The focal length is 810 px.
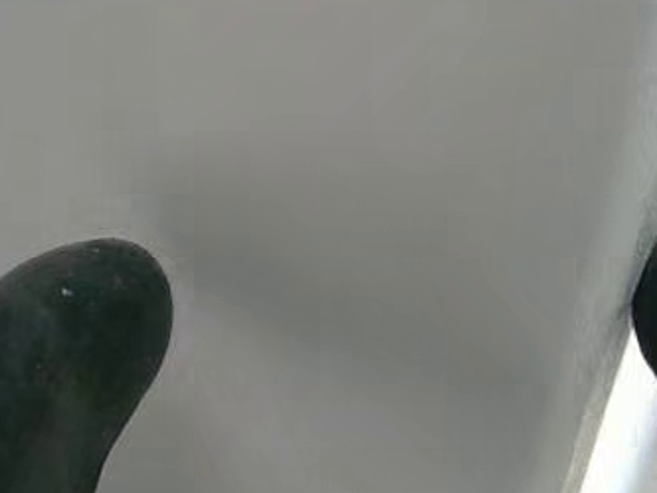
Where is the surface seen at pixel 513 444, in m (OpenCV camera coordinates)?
(0.025, 0.026, 0.108)

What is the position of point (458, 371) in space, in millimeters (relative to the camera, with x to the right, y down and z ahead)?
(17, 16, 104)

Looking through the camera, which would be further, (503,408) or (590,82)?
(503,408)

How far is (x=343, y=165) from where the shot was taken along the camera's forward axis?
93mm

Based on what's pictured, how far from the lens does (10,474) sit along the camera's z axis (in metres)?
0.061

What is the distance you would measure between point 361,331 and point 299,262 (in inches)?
0.49

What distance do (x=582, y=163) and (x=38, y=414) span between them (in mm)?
57

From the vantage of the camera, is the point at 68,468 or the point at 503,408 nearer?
the point at 68,468

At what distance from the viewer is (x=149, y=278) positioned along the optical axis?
9.2 centimetres

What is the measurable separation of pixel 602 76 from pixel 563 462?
0.058m

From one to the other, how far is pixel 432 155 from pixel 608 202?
1.9cm

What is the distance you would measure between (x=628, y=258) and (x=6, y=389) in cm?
6.6

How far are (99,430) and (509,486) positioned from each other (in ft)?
0.195

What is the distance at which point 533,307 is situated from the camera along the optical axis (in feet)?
0.312

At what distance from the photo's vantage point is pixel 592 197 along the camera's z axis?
0.085m

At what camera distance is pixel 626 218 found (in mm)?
87

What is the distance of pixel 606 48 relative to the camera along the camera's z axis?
7.5 cm

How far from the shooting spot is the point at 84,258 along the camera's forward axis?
86 mm

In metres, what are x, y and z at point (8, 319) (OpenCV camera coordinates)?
(-0.028, 0.006, 0.070)

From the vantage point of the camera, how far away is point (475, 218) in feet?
0.298
